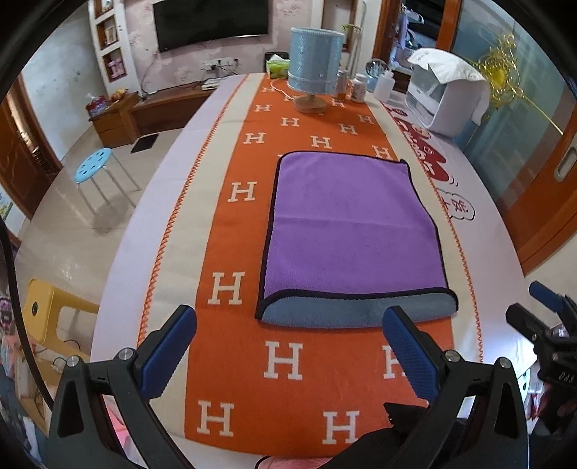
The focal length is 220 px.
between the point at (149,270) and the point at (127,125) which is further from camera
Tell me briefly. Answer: The farther one is the point at (127,125).
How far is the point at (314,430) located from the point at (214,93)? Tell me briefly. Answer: It's about 93.0 cm.
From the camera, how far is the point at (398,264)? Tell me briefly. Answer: Looks like 30.6 cm.
